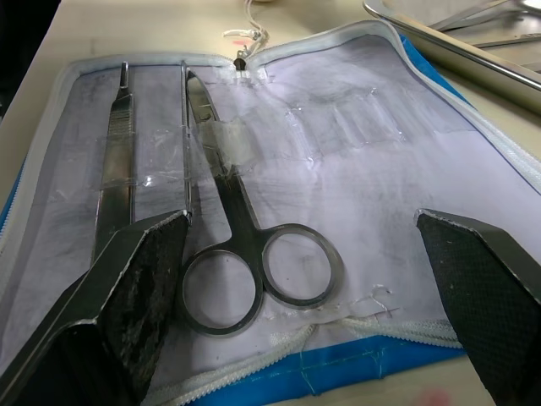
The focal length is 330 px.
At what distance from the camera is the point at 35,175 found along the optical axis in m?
0.11

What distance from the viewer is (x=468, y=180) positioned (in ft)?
0.38

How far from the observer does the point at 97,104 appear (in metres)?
0.14

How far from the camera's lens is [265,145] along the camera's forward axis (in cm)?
12.8

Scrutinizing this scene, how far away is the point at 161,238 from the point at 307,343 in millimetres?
45

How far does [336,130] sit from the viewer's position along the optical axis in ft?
0.44

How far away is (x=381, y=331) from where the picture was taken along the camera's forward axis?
0.09 m

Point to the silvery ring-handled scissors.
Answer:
(244, 246)

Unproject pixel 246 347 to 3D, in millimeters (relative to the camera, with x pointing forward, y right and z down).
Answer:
(84, -6, 37)

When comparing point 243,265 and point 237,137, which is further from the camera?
point 237,137

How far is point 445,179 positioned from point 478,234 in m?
0.05

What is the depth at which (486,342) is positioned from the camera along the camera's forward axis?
6.9 cm

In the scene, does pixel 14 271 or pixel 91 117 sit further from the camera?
pixel 91 117

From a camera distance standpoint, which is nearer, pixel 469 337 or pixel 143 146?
pixel 469 337

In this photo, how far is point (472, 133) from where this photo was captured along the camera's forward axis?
13.2 cm

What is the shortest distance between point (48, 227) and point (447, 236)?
114 millimetres

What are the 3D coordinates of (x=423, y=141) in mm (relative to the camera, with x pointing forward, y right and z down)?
(129, 60, -23)

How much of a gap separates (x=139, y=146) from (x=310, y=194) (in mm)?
65
